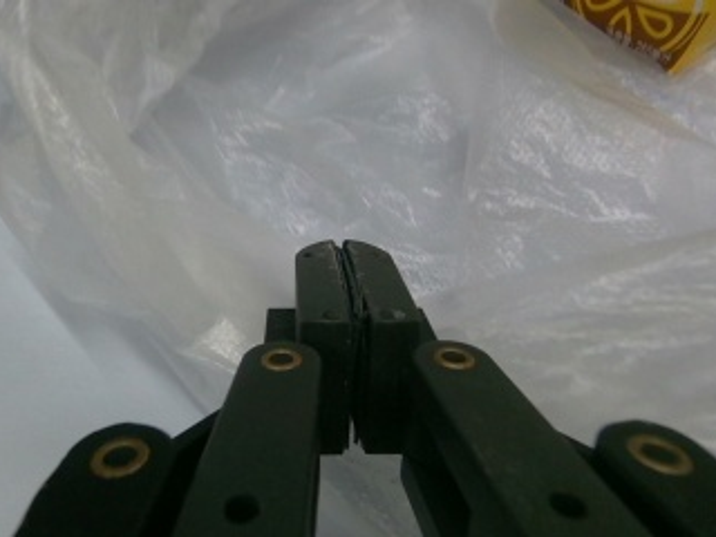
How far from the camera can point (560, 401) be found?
0.093 metres

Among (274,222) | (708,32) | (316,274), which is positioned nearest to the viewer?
(316,274)

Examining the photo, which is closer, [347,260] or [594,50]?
[347,260]

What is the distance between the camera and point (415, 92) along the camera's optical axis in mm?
154

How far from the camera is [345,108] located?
15.3 centimetres

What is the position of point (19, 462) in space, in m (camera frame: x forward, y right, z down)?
(0.102, -0.076, 0.044)

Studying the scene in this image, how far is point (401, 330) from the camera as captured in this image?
77mm

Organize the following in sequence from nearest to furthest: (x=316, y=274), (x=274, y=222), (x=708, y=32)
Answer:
1. (x=316, y=274)
2. (x=274, y=222)
3. (x=708, y=32)

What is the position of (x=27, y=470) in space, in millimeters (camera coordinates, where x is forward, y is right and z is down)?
(101, -73, 45)

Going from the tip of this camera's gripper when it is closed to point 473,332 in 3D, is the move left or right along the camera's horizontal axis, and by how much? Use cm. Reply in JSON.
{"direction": "right", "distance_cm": 2.5}

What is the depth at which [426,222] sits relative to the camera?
0.130 m

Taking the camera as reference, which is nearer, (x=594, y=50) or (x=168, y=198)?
(x=168, y=198)

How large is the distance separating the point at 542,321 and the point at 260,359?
57 millimetres

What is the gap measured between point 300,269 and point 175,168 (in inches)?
2.70

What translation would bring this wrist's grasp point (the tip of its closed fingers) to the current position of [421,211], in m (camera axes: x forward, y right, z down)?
(0.019, 0.019, -0.022)

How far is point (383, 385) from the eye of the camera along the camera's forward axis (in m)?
0.078

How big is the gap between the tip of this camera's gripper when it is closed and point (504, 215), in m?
0.046

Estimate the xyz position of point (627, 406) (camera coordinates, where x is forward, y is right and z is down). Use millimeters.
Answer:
(91, 48, 24)

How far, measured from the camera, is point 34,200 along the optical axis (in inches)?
5.28

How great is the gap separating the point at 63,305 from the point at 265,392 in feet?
0.286

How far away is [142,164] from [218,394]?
0.080 m

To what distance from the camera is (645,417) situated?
0.295 ft

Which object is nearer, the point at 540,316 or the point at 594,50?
the point at 540,316

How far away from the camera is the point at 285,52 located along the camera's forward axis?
165 mm

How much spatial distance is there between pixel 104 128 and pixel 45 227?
0.134 ft

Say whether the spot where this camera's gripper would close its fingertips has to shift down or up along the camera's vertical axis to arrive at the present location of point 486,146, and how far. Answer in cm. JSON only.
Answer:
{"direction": "up", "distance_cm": 4.0}

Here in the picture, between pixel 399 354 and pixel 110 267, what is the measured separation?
7.6 centimetres
